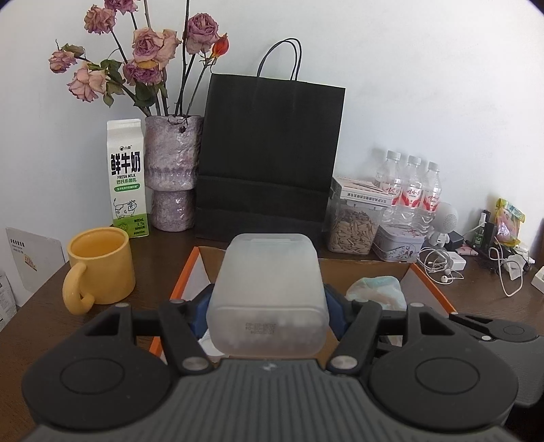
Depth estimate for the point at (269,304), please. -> Estimated at 10.6 cm.
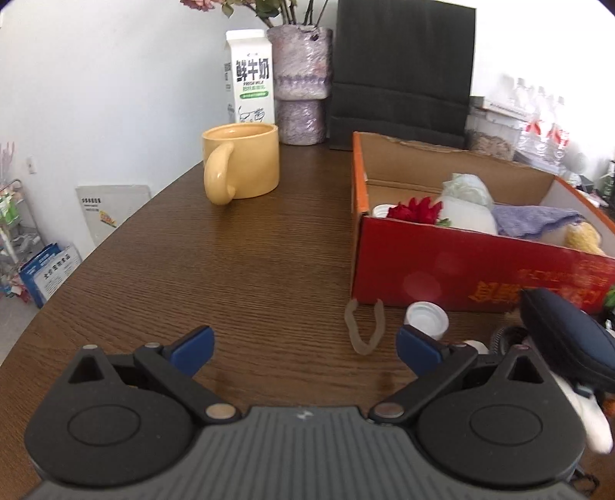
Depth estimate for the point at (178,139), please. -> Estimated at 66.2 cm.
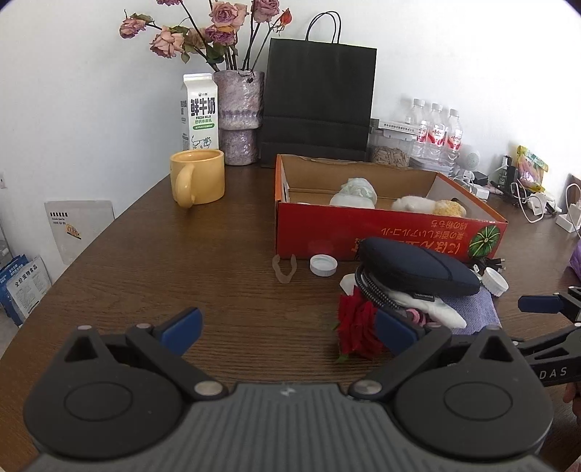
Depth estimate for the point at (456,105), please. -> Estimated at 62.7 cm.
